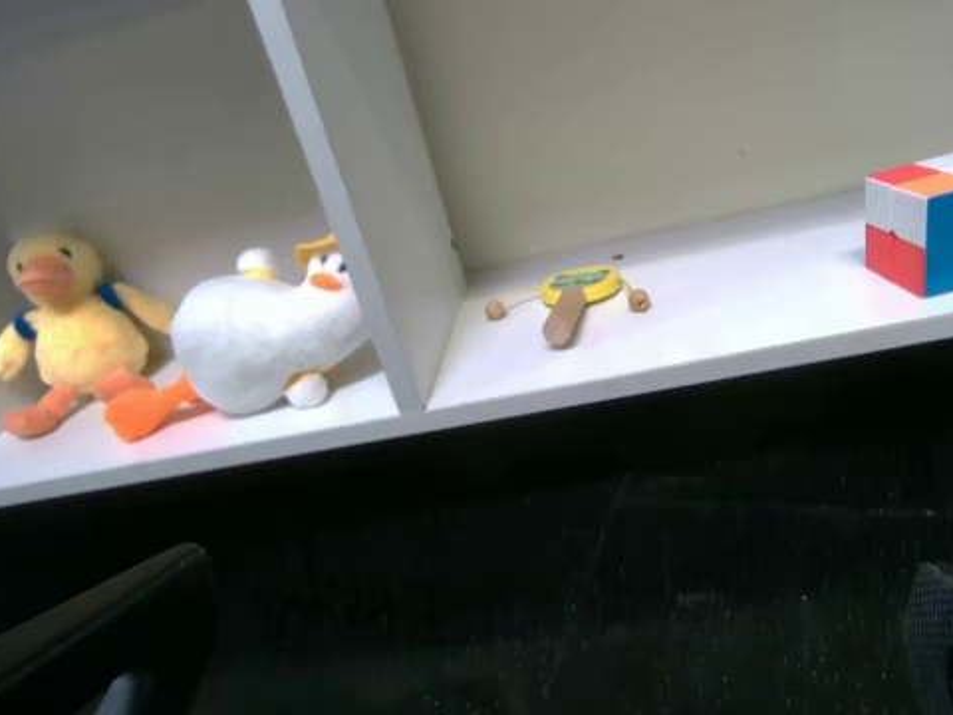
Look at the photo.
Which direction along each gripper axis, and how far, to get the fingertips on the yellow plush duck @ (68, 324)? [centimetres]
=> 30.6 centimetres to the left / 10.4 centimetres down / 30.5 centimetres forward
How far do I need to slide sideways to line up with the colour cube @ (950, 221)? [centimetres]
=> 18.6 centimetres to the right
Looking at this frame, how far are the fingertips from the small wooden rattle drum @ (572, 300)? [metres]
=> approximately 0.287 metres
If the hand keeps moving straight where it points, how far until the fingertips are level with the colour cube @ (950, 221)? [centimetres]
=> approximately 21.5 centimetres
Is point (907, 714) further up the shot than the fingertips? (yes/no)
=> no
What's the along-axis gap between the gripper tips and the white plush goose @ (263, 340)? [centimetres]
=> approximately 22.8 centimetres
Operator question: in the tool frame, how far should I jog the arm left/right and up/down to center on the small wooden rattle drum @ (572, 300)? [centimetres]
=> 2.1 centimetres to the right / 7.3 centimetres down
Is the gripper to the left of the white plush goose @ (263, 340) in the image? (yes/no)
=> no
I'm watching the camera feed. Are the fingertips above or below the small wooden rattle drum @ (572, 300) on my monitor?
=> below
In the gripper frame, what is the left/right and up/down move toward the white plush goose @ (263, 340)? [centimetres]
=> 14.2 centimetres to the left / 7.6 centimetres down
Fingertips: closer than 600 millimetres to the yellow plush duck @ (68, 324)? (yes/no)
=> yes
